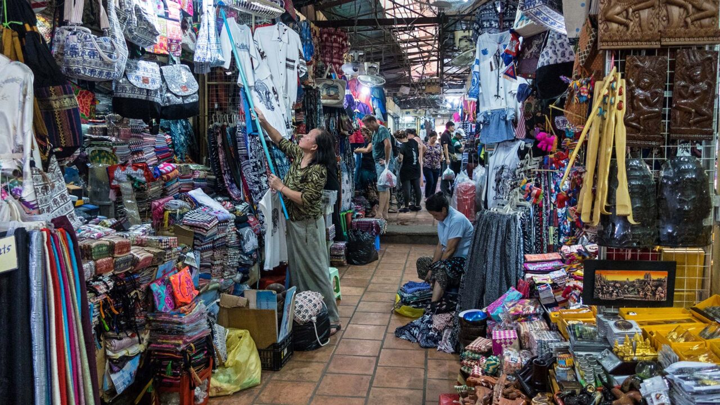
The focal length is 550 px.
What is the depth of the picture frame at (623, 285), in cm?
220.3
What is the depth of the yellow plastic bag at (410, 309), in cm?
521.1
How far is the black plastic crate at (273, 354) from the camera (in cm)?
404.3
